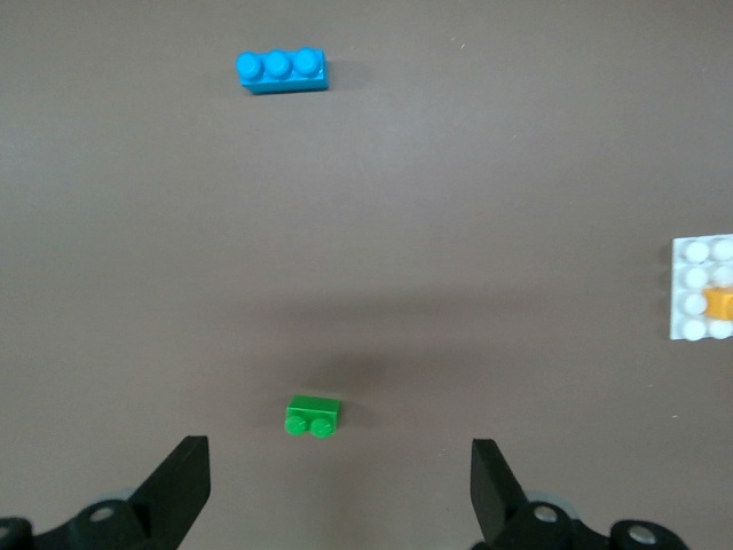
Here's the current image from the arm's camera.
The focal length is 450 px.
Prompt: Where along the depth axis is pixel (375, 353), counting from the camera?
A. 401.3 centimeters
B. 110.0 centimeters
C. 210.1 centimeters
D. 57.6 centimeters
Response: D

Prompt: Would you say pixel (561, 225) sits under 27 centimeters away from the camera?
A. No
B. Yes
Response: A

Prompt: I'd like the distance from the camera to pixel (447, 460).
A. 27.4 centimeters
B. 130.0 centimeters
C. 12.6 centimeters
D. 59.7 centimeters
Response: D

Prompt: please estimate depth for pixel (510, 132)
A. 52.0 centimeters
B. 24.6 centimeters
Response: A

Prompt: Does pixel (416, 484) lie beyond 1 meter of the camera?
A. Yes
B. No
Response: B

